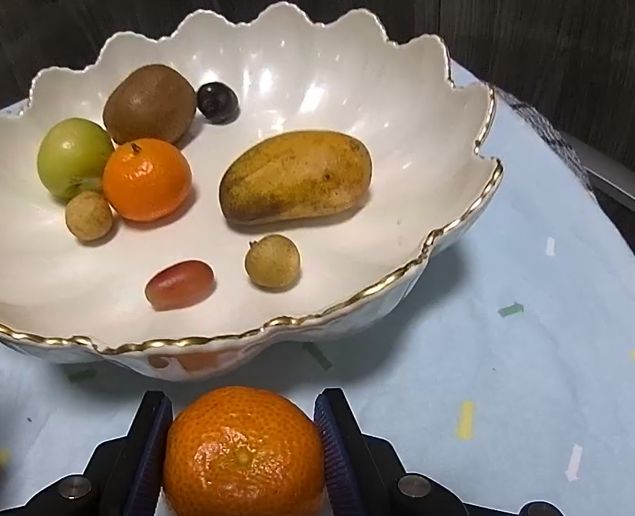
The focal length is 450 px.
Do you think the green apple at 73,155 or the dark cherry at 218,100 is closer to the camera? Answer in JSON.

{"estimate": "green apple"}

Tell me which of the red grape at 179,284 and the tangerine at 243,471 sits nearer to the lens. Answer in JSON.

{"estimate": "tangerine"}

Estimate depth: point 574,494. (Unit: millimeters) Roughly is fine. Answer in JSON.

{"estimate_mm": 129}

